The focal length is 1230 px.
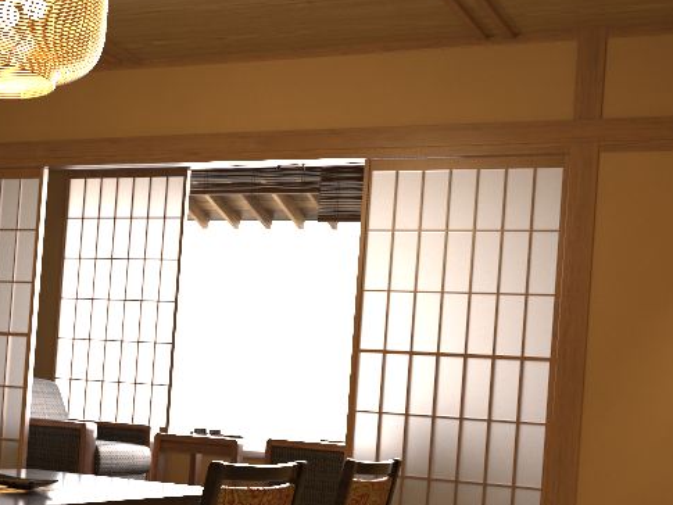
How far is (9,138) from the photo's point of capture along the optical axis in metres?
6.93

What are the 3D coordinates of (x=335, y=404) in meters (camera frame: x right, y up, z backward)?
(-0.01, -1.77, -14.27)

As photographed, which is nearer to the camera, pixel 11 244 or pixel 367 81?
pixel 367 81

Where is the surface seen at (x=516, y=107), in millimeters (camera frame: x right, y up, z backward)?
(826, 661, -5894)

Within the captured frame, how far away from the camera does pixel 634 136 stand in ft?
18.6

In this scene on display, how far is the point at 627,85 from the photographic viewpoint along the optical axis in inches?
225

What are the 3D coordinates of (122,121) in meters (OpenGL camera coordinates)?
(-1.15, 0.71, -6.67)

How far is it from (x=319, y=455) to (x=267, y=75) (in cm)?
197

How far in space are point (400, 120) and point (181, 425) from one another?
9542mm

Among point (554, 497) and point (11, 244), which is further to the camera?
point (11, 244)

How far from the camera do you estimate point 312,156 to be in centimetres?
623

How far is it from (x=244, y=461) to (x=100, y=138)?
8.00 ft

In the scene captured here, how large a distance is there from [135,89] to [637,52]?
8.48ft

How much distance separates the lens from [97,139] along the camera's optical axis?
6692mm

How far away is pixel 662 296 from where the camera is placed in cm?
553

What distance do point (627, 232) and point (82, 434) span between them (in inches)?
126

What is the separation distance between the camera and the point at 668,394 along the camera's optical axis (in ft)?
17.9

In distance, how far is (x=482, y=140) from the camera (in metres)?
5.91

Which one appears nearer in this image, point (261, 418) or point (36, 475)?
point (36, 475)

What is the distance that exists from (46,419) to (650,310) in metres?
3.46

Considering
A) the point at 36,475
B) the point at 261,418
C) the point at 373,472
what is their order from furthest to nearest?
the point at 261,418 → the point at 36,475 → the point at 373,472

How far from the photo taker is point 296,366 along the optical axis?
14516 millimetres

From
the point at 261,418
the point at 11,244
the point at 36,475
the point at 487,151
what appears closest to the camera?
the point at 36,475
